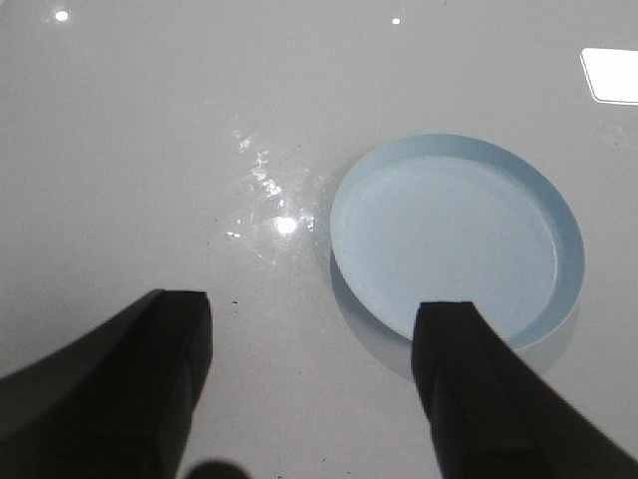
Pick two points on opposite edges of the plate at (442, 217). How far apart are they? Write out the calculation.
True size ≈ 18.7 cm
Opposite edges: (330, 227), (583, 251)
Size in the image = √((583 - 330)² + (251 - 227)²) = 254 px
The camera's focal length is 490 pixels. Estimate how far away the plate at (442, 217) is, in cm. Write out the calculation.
Distance from the camera = focal length · true size / size in the image = 490 · 18.7 / 254 = 36.1 cm
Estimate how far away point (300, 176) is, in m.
0.41
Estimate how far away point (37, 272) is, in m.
0.36
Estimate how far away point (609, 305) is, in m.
0.36
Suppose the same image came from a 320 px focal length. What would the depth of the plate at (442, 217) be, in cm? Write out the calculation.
Distance from the camera = focal length · true size / size in the image = 320 · 18.7 / 254 = 23.6 cm
